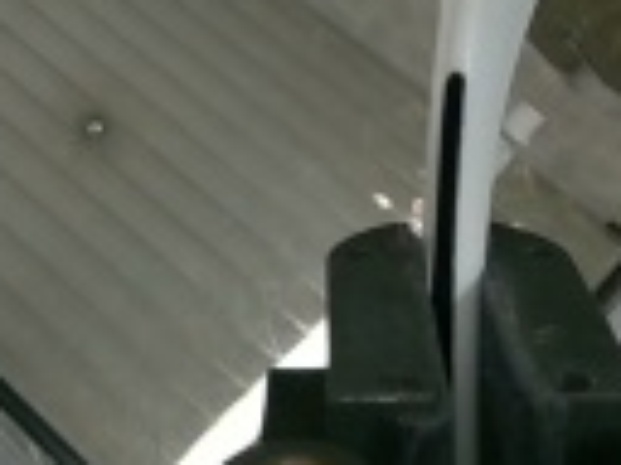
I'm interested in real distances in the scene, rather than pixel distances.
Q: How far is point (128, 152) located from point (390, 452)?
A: Somewhere around 8.1 inches.
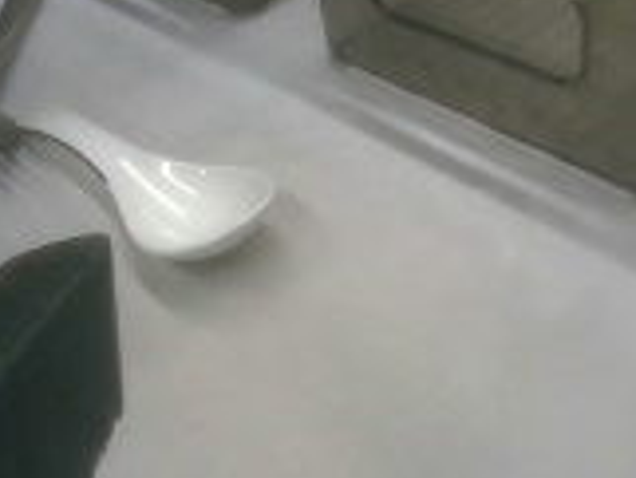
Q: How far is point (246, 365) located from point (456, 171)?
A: Somewhere around 3.7 inches.
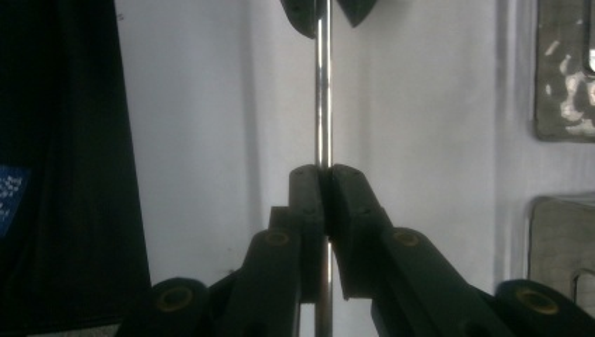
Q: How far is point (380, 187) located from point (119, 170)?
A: Somewhere around 6.1 inches.
